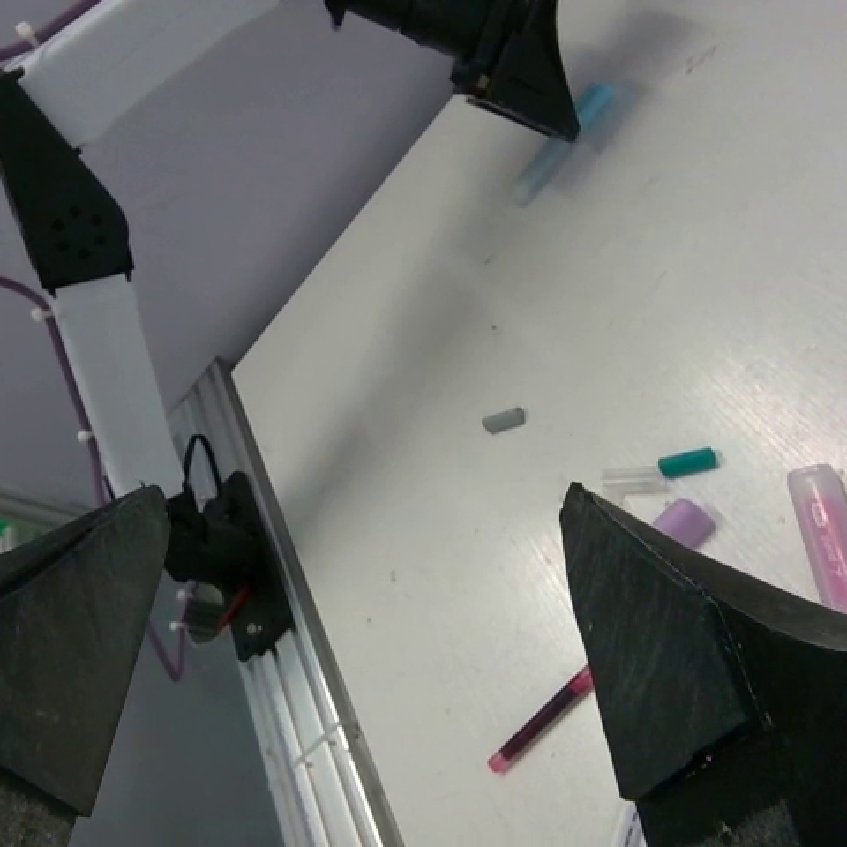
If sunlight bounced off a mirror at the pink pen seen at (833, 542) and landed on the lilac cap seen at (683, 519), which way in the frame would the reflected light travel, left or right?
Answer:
left
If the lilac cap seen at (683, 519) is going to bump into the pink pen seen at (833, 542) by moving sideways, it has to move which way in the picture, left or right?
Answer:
right
